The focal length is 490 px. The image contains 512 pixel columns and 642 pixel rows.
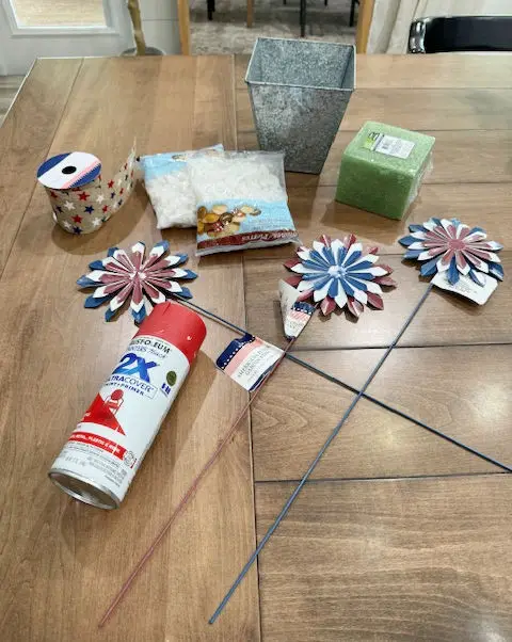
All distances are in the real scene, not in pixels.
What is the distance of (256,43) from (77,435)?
0.73 m

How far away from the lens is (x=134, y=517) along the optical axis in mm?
481

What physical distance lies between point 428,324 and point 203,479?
359 millimetres

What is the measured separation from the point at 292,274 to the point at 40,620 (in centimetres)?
50

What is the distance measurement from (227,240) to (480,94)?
74cm

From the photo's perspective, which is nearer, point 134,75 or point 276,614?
point 276,614

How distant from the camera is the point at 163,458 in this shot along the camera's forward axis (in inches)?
20.6

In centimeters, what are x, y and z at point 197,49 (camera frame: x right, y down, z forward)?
(-30, -141, 255)

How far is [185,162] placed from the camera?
2.78ft

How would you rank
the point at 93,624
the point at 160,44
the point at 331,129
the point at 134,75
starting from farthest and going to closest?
the point at 160,44 → the point at 134,75 → the point at 331,129 → the point at 93,624

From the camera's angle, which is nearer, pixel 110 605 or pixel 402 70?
pixel 110 605

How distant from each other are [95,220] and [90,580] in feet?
1.69

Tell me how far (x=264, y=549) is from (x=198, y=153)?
66cm

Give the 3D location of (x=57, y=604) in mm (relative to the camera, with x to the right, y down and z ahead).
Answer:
(-176, 251, 434)

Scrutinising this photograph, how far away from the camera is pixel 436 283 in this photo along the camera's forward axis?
699 mm

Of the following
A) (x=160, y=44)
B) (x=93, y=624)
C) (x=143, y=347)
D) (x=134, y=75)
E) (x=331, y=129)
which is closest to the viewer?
(x=93, y=624)

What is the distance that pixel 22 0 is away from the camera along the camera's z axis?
7.53 feet

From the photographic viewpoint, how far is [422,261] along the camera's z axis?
0.73m

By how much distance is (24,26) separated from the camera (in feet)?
7.52

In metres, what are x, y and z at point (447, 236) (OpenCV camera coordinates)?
(0.30, -0.13, 0.76)

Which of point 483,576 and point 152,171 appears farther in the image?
point 152,171

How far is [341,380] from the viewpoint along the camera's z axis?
1.95 feet

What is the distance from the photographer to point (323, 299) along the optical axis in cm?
67
